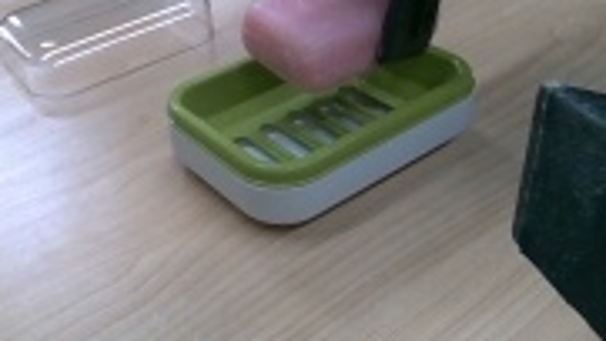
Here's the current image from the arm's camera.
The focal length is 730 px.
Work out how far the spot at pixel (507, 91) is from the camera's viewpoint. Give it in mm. 405
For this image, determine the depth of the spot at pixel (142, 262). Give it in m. 0.309
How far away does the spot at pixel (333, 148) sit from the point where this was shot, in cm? 31.1
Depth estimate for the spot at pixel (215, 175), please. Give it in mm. 321
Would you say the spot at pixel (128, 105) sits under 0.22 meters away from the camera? Nope.
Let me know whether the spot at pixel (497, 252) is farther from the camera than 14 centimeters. Yep.
